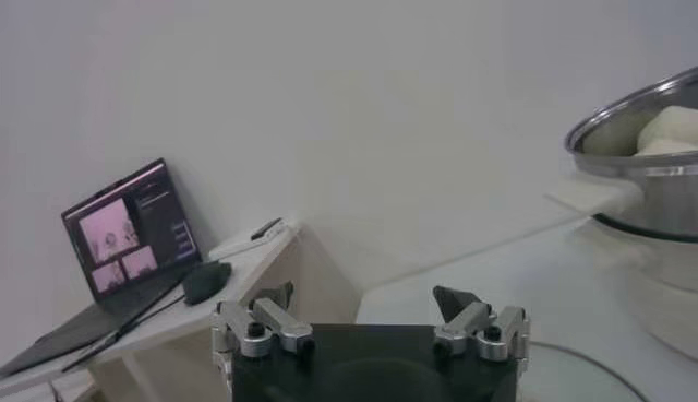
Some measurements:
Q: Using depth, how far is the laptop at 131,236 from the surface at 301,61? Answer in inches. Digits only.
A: 22.6
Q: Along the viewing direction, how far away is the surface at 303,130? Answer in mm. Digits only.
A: 723
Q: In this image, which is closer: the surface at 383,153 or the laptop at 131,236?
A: surface at 383,153
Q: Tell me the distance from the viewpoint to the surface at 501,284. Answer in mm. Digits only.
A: 588
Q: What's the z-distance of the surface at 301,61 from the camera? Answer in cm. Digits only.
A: 68.7
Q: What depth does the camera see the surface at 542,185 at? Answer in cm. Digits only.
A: 66.3
